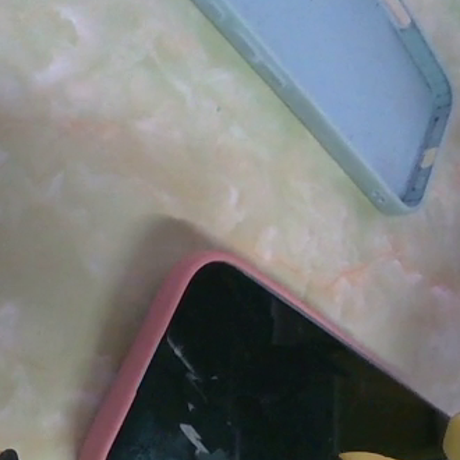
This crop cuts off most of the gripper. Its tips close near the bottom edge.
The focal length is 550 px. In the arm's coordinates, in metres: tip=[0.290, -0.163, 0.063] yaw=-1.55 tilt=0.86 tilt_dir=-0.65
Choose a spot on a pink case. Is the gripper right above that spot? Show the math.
Pink case: pixel (127, 375)
Spot straight below the gripper: (56, 413)
Offset right in the image ≈ 0.014 m
Offset up in the image ≈ 0.010 m
Image right, in the arm's axes = (cos(yaw), sin(yaw)) = (cos(-1.55), sin(-1.55)) = (0.021, -1.000)
Image up, in the arm's axes = (-sin(yaw), cos(yaw)) = (1.000, 0.021)
Move = offset right × image right + offset up × image up = 0.014 × (0.021, -1.000) + 0.010 × (1.000, 0.021) = (0.010, -0.014) m
Target = tip + move = (0.290, -0.163) + (0.010, -0.014) = (0.300, -0.177) m
Distance to move = √(0.010² + (-0.014)²) = 0.017 m
Lined up (within 0.02 m)? 0.017 < 0.02, so yes
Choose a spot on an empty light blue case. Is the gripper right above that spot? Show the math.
Empty light blue case: pixel (319, 38)
Spot straight below the gripper: (56, 413)
Offset right in the image ≈ 0.094 m
Offset up in the image ≈ 0.129 m
Image right, in the arm's axes = (cos(yaw), sin(yaw)) = (cos(-1.55), sin(-1.55)) = (0.021, -1.000)
Image up, in the arm's axes = (-sin(yaw), cos(yaw)) = (1.000, 0.021)
Move = offset right × image right + offset up × image up = 0.094 × (0.021, -1.000) + 0.129 × (1.000, 0.021) = (0.131, -0.091) m
Target = tip + move = (0.290, -0.163) + (0.131, -0.091) = (0.421, -0.254) m
Distance to move = √(0.131² + (-0.091)²) = 0.160 m
Lined up (within 0.02 m)? 0.160 ≥ 0.02, so no
